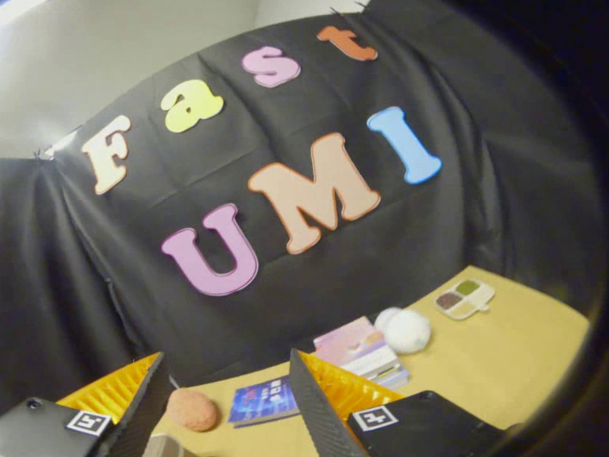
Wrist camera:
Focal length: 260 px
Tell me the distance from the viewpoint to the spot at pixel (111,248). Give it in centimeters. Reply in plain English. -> Maybe 74.0 cm.
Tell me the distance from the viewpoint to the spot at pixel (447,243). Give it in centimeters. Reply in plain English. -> Maybe 85.1 cm.
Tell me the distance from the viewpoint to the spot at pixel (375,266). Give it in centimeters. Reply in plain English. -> Maybe 83.6 cm.
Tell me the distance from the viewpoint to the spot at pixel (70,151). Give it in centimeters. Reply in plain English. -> Maybe 69.1 cm.
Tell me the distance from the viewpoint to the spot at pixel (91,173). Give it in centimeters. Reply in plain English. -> Maybe 71.4 cm.
